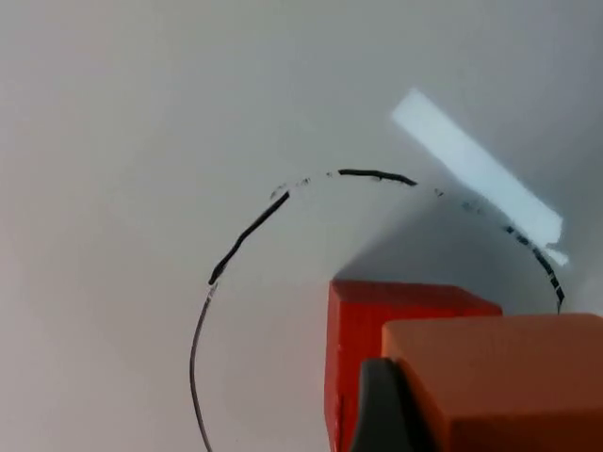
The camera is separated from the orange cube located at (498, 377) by 9.7 centimetres.
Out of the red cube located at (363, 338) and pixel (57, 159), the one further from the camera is pixel (57, 159).
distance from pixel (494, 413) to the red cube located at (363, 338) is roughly 8.4 centimetres
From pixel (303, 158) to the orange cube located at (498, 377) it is 14.0 centimetres.
